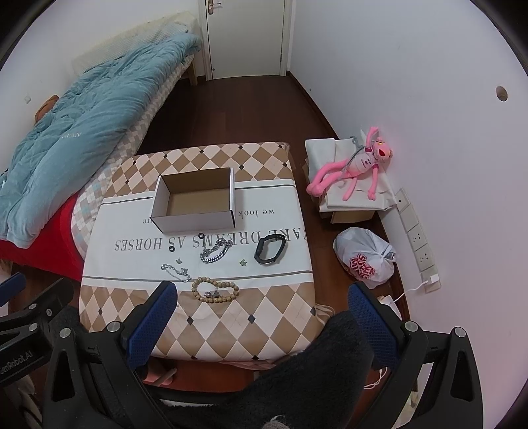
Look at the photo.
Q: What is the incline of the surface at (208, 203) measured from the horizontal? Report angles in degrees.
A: 2
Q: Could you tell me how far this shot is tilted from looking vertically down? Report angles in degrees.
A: 32
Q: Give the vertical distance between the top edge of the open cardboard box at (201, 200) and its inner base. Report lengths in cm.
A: 6.9
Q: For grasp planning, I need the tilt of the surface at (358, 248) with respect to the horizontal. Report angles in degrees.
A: 37
